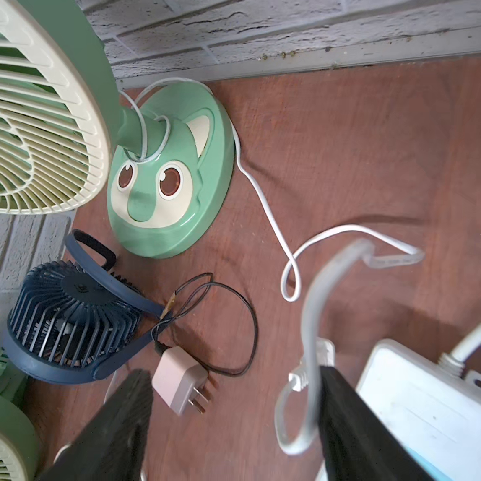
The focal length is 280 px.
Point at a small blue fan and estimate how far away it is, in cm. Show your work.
Location: (79, 312)
Edges: (29, 272), (119, 366)
Size in the image = sqrt((119 - 29)^2 + (366 - 272)^2) = 130 px
Actual size ≈ 13.0 cm
Distance = focal length * actual size / size in the image = 280 * 13.0 / 130 = 28.0 cm
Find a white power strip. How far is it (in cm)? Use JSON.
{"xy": [467, 438], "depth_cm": 15.7}
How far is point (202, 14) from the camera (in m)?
0.299
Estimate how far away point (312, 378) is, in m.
0.096
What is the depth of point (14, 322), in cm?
27.7
